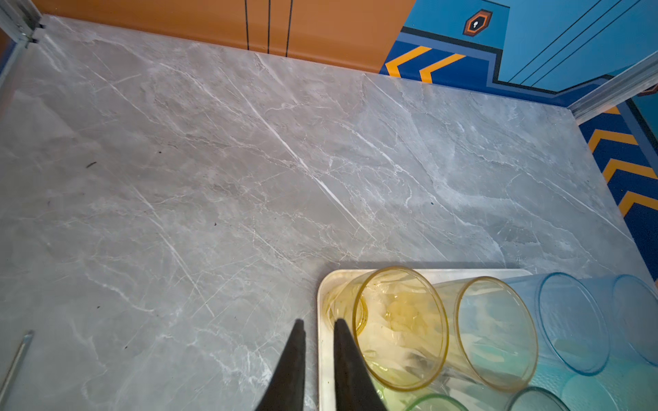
Operator: Figure out the distance from the fingertips to the tray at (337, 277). Use inches. Just the number.
Robot: 9.0
